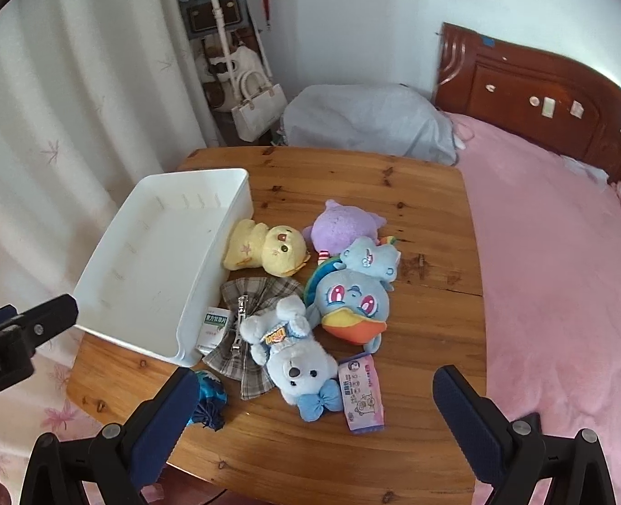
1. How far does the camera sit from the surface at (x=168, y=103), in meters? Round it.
I'd estimate 0.56 meters.
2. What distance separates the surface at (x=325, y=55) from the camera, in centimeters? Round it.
Maybe 96 centimeters.
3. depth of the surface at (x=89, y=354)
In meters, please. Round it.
Approximately 0.35 meters.
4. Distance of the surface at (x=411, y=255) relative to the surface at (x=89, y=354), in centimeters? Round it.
~57 centimeters
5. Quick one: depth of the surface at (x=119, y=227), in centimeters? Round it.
It's roughly 42 centimeters from the lens.
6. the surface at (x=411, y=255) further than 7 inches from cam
Yes.
